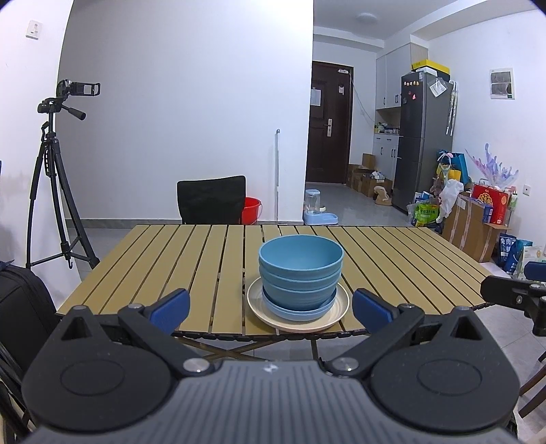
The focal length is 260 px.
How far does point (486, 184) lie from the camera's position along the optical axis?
6.121 ft

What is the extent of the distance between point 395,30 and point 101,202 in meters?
4.591

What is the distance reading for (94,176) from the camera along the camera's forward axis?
75.13 inches

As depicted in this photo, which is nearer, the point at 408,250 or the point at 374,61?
the point at 408,250

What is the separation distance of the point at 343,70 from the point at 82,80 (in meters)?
3.931

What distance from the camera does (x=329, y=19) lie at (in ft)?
9.589

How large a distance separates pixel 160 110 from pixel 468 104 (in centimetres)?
321.6

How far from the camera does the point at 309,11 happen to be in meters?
1.489

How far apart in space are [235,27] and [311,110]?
8.597ft

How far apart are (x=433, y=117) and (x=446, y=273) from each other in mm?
2627

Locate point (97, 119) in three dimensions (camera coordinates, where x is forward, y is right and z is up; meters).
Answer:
(1.725, -1.586, 0.979)

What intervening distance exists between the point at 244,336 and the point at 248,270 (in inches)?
8.92

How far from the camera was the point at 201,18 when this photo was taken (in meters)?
1.481

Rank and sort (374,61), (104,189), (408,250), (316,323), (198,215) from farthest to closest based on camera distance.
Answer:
(374,61)
(104,189)
(198,215)
(408,250)
(316,323)

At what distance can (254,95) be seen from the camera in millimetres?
1778

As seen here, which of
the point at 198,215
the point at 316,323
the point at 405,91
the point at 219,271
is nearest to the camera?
the point at 316,323

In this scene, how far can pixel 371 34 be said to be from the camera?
10.296 feet

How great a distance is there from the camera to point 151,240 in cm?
75.1

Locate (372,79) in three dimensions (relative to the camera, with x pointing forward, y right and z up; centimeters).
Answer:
(377.3, 176.7, 267.5)

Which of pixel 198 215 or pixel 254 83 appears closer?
pixel 198 215

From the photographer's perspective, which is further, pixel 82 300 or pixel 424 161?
pixel 424 161

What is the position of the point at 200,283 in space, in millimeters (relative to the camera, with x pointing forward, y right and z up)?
(550, -167, -126)

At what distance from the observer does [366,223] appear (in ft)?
8.213
